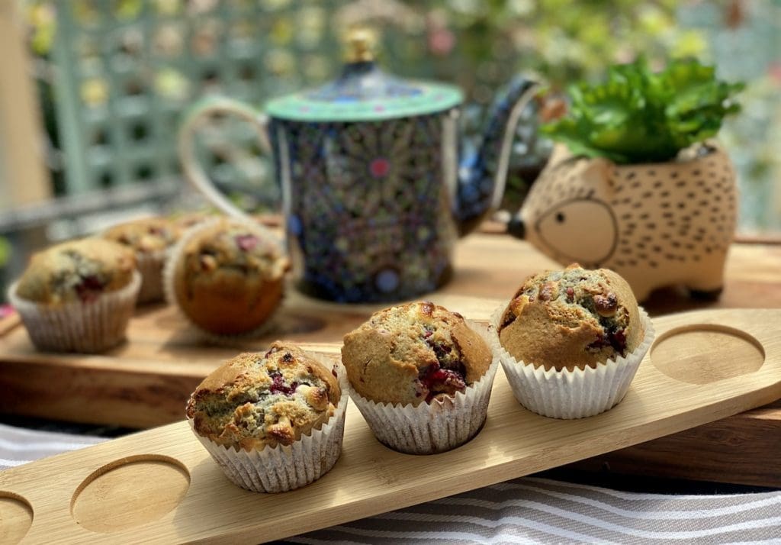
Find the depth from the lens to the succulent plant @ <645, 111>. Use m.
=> roughly 0.640 metres
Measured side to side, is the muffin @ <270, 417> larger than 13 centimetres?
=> no
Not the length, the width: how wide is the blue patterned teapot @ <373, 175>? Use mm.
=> roughly 182 millimetres
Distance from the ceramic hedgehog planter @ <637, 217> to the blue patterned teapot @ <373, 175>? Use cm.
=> roughly 14.6 centimetres
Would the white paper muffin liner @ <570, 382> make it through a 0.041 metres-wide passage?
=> no
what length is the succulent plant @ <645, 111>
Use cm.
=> roughly 11.0 centimetres
